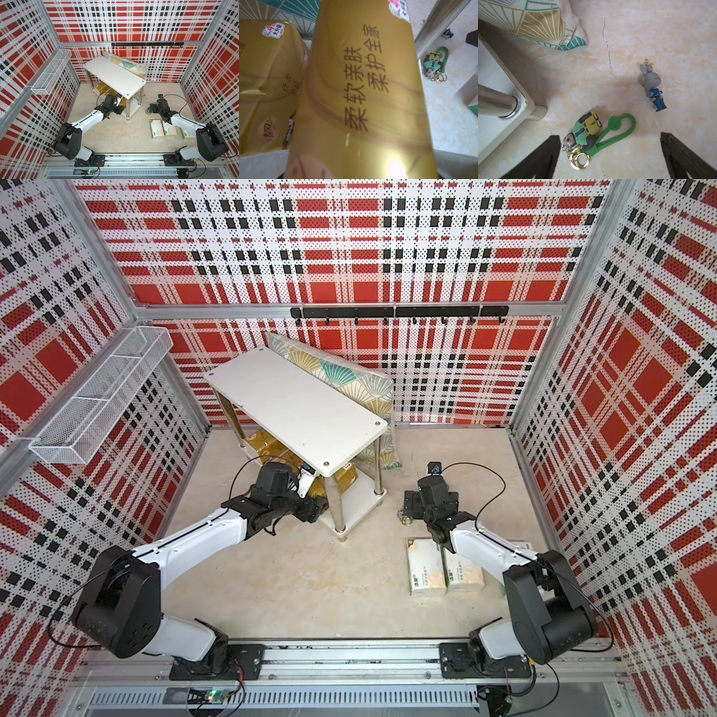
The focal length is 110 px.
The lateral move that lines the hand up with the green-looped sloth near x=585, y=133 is 0.04 m to the left.
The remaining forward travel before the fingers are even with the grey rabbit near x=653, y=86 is 0.11 m.
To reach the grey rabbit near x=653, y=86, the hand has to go right.
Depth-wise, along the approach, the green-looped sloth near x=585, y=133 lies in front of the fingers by 0.06 m.
